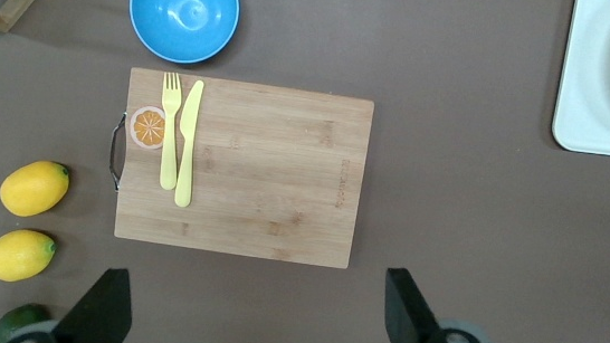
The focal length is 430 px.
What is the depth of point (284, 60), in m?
0.591
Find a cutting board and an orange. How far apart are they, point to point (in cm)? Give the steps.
Cutting board: at (280, 153), depth ~ 59.1 cm
Orange: at (146, 121), depth ~ 58.4 cm
Difference across the image ~ 18.6 cm
Depth difference = 59.1 - 58.4 = 0.7 cm
Total distance = sqrt(difference across the image**2 + depth difference**2) = sqrt(18.6**2 + 0.7**2) = 18.6 cm
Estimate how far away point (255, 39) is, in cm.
58.8
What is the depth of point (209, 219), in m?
0.601
